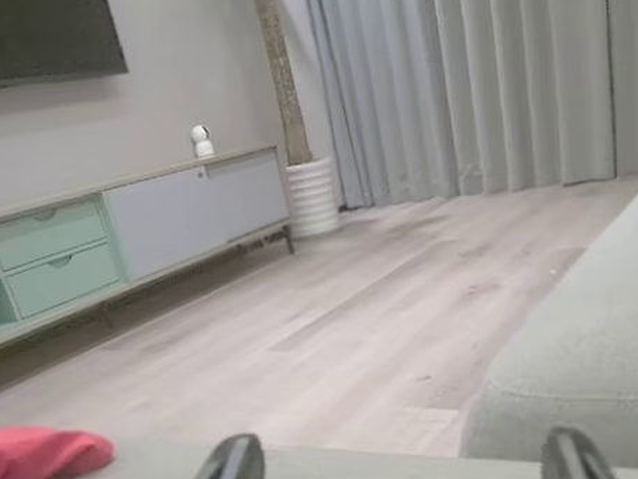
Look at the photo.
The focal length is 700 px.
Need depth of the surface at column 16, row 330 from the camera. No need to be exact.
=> 2.2 m
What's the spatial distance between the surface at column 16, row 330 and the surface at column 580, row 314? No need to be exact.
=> 2.0 m
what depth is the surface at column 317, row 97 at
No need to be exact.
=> 4.3 m
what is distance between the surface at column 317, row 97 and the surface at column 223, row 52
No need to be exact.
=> 0.7 m
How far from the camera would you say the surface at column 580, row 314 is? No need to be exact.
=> 0.7 m
